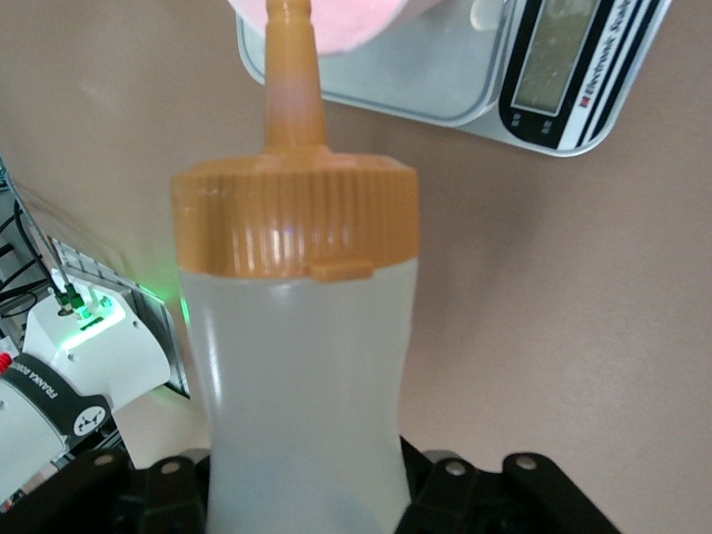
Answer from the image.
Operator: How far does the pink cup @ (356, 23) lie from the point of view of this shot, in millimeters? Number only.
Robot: 123
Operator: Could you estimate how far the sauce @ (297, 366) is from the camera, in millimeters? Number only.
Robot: 81
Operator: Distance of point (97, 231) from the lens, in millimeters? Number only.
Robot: 520
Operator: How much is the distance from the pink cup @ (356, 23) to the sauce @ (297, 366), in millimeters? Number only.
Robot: 99
